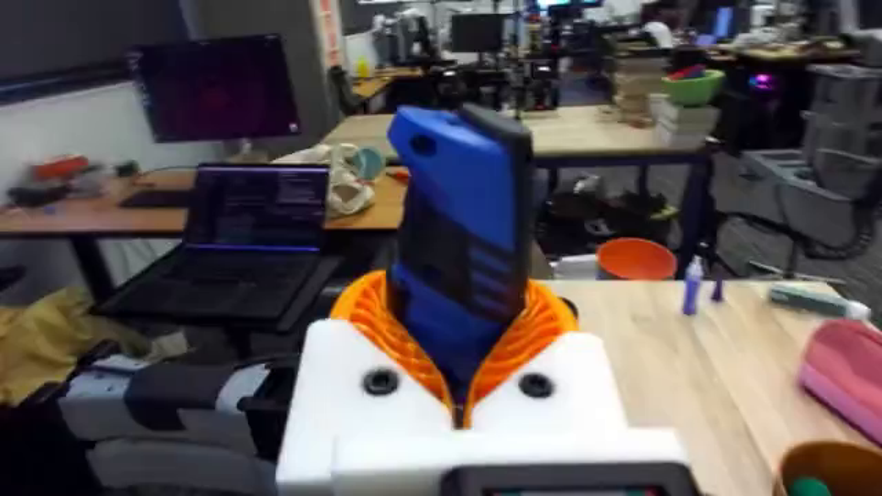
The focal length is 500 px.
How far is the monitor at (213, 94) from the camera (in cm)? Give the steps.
True span ≈ 34.2 cm
Edge pixels: (209, 41), (217, 140)
Span in the image = √((217 − 209)² + (140 − 41)²) = 99 px
Distance = focal length × true span ÷ span in the image = 500 × 34.2 ÷ 99 = 172.7 cm
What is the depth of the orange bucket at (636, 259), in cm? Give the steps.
True span ≈ 15.0 cm
Edge pixels: (598, 258), (675, 260)
Span in the image = √((675 − 598)² + (260 − 258)²) = 77 px
Distance = focal length × true span ÷ span in the image = 500 × 15.0 ÷ 77 = 97.4 cm
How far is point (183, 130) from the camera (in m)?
1.84
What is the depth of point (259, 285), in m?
0.93
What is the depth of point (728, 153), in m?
4.29
